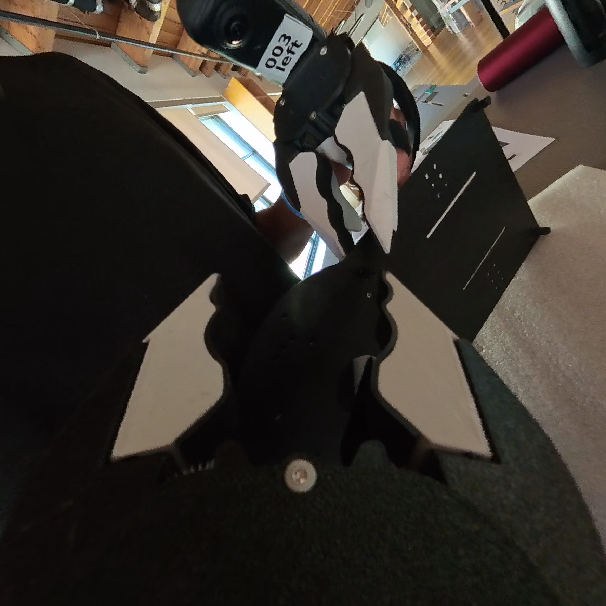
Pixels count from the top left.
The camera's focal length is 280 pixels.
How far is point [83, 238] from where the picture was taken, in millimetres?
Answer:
approx. 196 millimetres
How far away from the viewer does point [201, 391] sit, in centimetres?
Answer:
approx. 7.2 centimetres
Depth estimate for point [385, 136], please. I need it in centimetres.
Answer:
approx. 15.4 centimetres
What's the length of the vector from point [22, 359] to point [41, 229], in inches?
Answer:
approx. 3.3 inches
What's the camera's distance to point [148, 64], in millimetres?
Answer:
approx. 3023 millimetres
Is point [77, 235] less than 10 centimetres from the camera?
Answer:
nope
